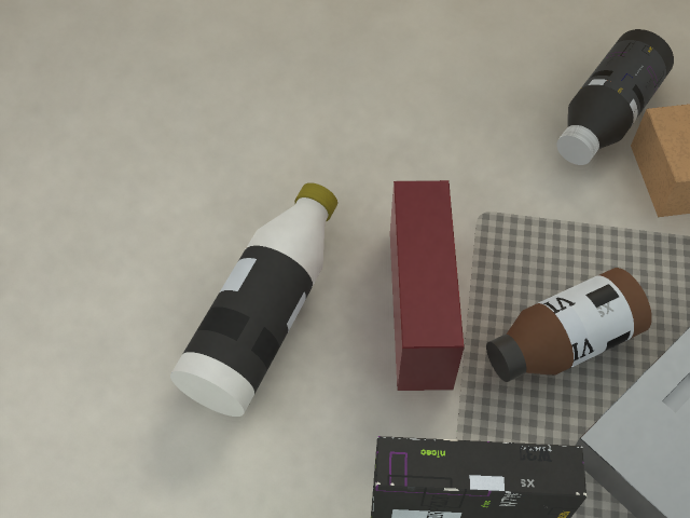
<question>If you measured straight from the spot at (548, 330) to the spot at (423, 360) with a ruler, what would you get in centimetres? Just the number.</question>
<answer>9</answer>
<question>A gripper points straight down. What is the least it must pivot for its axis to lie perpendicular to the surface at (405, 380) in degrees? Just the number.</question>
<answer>90</answer>
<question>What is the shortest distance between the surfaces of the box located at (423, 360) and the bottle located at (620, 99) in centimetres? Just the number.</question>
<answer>12</answer>
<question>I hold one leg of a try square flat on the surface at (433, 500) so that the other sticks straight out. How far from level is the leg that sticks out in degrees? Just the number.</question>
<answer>0</answer>
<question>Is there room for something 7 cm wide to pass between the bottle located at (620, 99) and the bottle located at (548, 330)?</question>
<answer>Yes</answer>
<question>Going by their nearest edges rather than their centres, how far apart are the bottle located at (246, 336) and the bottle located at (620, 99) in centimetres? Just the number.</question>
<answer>18</answer>
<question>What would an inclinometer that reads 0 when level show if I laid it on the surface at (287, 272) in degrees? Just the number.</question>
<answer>32</answer>
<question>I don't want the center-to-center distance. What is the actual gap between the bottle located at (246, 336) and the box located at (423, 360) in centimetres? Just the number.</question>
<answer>4</answer>
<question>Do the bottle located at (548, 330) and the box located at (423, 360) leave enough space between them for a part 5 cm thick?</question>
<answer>No</answer>
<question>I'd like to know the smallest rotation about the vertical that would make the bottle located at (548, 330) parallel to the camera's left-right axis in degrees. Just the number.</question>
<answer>26</answer>
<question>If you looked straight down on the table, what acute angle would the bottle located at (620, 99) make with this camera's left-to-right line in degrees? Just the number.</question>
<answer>54</answer>
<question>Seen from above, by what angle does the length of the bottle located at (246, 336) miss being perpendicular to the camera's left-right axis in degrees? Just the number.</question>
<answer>25</answer>
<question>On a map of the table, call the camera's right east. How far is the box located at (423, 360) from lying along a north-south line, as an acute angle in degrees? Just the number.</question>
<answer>1</answer>
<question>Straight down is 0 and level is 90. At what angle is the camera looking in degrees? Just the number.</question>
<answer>31</answer>
